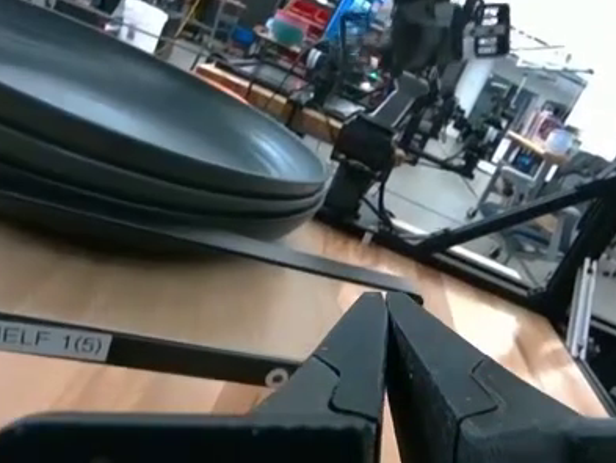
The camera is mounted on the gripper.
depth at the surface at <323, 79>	194.6 cm.
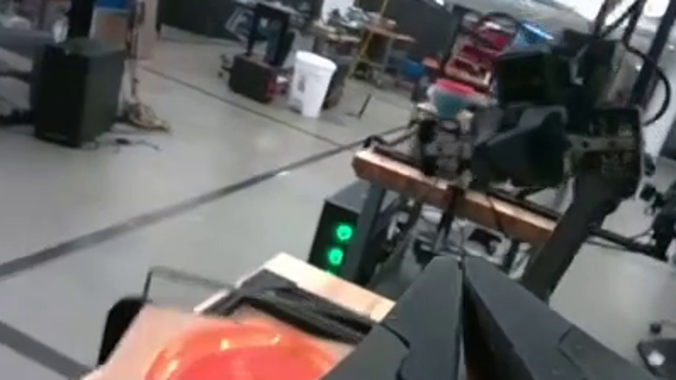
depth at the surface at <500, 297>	8.2 cm.
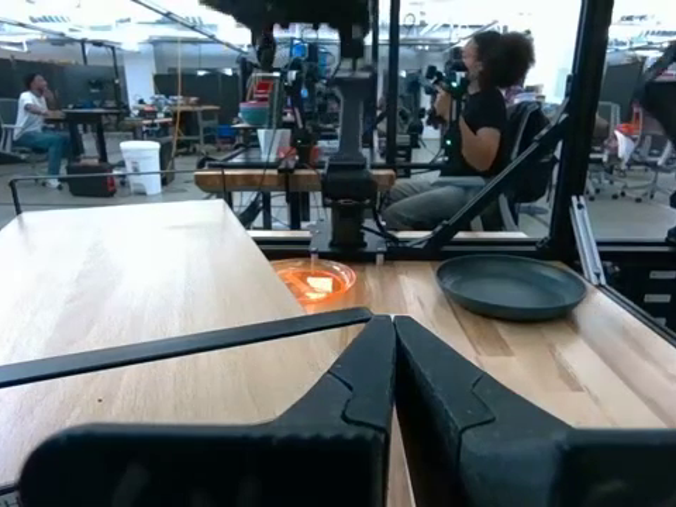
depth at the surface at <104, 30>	522.2 cm.
